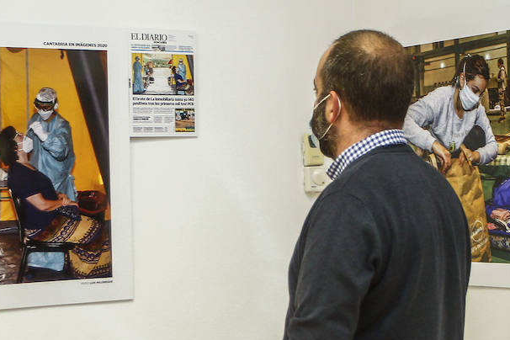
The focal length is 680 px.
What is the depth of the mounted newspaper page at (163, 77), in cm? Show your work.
Edges: (163, 31), (163, 137)
Real size ~ 28.4 cm
Size in pixels = 137 - 31 = 106 px
Depth = focal length * real size / size in pixels = 680 * 28.4 / 106 = 182.2 cm
